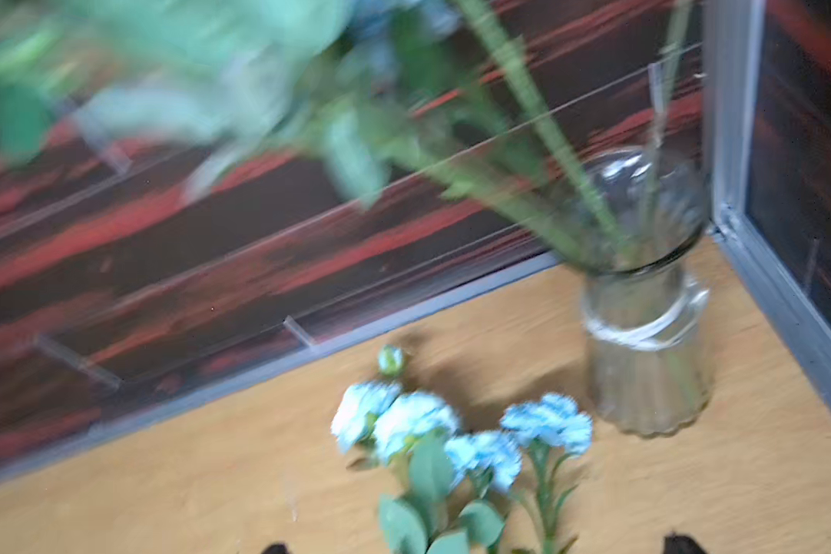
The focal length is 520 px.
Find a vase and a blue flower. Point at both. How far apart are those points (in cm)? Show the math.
Vase: at (643, 305), depth ≈ 32.8 cm
Blue flower: at (551, 420), depth ≈ 41.4 cm
Offset in the image plane ≈ 10.1 cm
Depth offset = 41.4 - 32.8 = 8.6 cm
Total distance = sqrt(offset in the image plane^2 + depth offset^2) = sqrt(10.1^2 + 8.6^2) = 13.3 cm
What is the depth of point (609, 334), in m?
0.35
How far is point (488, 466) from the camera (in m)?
0.42
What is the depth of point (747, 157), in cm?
51.1
